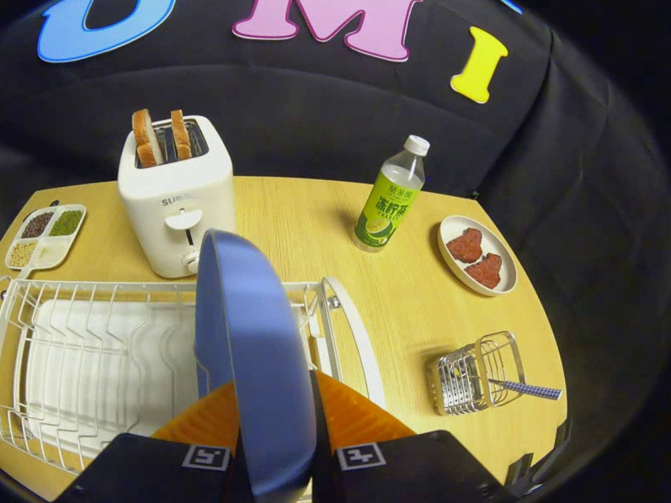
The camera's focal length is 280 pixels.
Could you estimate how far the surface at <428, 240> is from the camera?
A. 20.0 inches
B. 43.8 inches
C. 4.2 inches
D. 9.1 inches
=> A
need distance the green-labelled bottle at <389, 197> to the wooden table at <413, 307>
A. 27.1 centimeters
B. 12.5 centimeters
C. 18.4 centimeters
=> C
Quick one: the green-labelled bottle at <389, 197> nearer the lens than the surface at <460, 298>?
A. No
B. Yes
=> B
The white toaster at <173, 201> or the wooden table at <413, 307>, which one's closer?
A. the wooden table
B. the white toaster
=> B
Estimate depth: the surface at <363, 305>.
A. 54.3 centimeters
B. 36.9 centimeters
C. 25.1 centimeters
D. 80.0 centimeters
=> B
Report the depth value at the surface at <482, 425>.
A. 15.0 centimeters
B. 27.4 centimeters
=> B
